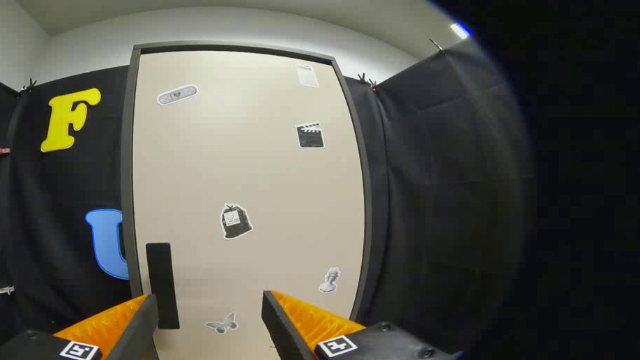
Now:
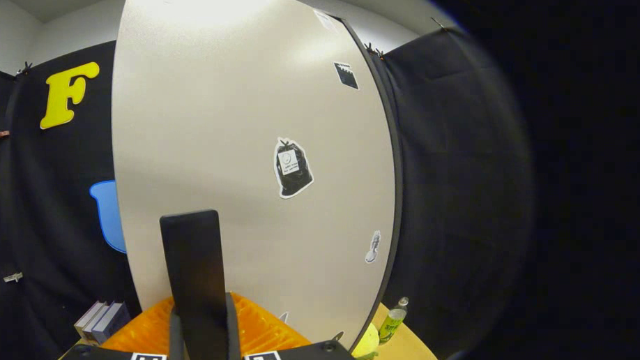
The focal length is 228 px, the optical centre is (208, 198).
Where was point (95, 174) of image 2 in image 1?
[91, 202]
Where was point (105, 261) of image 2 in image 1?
[96, 283]
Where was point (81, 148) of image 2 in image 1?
[79, 174]
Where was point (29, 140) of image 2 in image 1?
[29, 160]
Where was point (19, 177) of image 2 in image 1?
[18, 196]
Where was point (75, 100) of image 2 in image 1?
[76, 127]
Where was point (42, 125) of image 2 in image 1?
[42, 148]
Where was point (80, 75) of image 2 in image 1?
[82, 100]
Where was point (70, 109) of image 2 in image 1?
[70, 135]
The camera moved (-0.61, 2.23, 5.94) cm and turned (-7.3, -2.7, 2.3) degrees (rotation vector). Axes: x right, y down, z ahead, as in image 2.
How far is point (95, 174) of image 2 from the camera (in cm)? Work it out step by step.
Same point in image 1: (91, 202)
Lens distortion: too large to triangulate
Estimated depth ≈ 69.3 cm
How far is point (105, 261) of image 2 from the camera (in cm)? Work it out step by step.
Same point in image 1: (96, 283)
Lens distortion: too large to triangulate
Estimated depth ≈ 69.0 cm
